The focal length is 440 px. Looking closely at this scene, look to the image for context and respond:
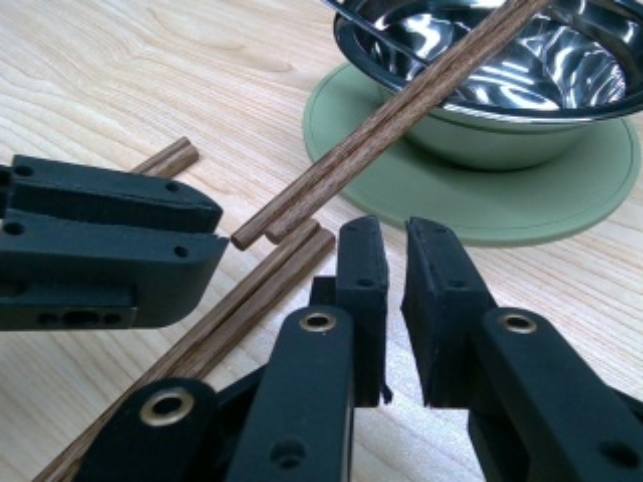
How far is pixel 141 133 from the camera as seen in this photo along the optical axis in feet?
0.74

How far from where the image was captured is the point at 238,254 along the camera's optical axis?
17.1 centimetres

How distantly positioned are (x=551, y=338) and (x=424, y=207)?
0.382 ft

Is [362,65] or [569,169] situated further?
[569,169]

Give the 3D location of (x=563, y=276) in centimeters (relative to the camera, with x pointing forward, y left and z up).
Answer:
(15.4, -8.9, -1.3)

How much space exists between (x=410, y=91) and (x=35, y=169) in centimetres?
9.8

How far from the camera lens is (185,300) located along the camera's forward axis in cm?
9.6

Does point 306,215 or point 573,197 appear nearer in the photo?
point 306,215

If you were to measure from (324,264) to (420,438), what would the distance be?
0.07m

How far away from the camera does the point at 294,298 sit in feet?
0.51

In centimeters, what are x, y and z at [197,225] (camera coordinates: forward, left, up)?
(10.1, 2.8, 0.3)

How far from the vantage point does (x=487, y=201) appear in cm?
17.4

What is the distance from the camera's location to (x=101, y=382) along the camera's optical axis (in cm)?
14.2

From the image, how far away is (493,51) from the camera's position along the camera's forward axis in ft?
0.51

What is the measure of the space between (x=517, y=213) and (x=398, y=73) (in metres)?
0.08

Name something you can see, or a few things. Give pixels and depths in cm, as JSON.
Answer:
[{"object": "chopsticks", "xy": [394, 111], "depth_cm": 12.6}]

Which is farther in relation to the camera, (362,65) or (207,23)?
(207,23)

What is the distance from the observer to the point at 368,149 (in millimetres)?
118
